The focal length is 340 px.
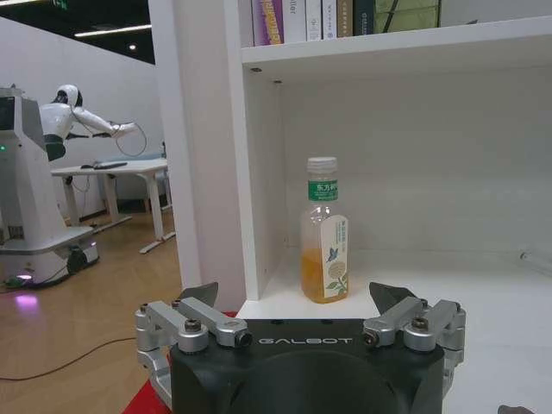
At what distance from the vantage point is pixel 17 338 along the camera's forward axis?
1.755 m

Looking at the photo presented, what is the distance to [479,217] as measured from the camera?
2.055 ft

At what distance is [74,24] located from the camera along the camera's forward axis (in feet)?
18.739

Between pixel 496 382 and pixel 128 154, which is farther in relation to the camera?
pixel 128 154

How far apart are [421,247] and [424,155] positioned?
0.177 m

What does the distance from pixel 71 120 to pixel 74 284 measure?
3.965ft

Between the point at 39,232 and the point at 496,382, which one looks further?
the point at 39,232

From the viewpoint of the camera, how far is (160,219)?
3050mm

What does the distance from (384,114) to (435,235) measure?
0.823 ft

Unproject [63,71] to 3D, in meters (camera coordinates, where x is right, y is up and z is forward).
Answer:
(-2.363, 1.543, 3.739)

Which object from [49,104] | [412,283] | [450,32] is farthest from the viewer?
[49,104]

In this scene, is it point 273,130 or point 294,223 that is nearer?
point 273,130

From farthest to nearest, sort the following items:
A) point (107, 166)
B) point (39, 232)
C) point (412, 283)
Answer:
point (107, 166), point (39, 232), point (412, 283)

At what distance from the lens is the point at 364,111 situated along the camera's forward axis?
0.626m

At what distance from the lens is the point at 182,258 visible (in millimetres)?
783

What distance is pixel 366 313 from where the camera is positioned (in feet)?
1.478

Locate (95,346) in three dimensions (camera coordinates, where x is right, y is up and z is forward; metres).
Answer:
(-0.892, -0.671, 1.658)

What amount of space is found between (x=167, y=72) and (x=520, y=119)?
2.172 feet

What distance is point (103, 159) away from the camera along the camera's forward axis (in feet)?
13.401

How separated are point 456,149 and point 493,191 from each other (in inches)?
4.06

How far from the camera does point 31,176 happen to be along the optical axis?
7.146 ft

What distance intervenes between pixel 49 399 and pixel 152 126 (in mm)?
4422

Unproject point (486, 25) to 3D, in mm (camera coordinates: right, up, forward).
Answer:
(224, 196, 358)
